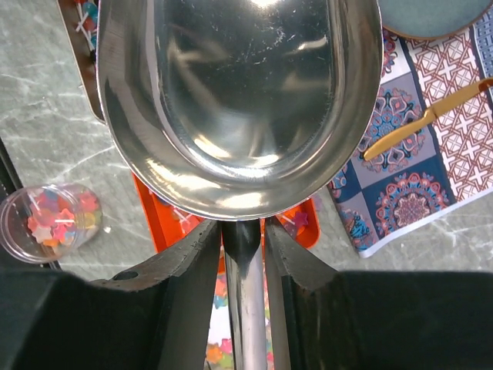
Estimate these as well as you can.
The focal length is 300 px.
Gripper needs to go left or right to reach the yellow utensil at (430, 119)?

Right

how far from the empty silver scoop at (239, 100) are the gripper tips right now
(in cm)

About 5.9 cm

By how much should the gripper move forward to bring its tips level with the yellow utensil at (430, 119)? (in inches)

About 9.4 in

